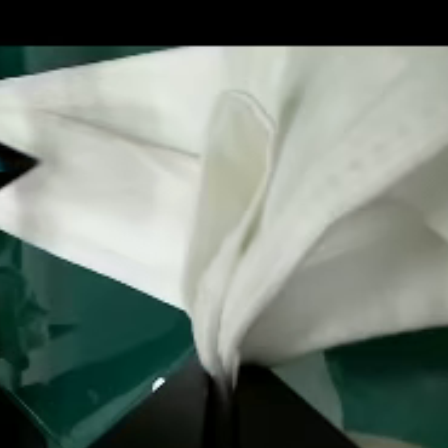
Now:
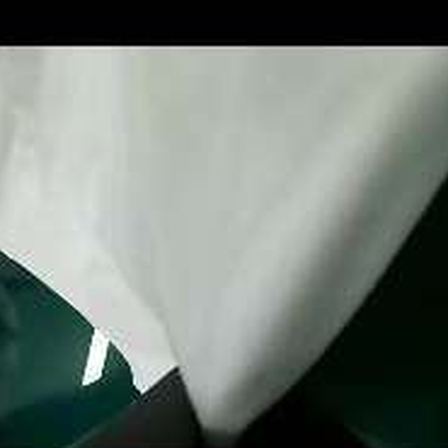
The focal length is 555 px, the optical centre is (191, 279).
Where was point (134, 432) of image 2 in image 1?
on the gripper
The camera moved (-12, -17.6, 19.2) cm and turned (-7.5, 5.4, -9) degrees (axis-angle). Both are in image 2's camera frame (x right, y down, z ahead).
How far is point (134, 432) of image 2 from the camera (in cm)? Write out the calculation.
In image 1: it moves with the camera, so can't triangulate
Estimated depth ≈ 11.0 cm
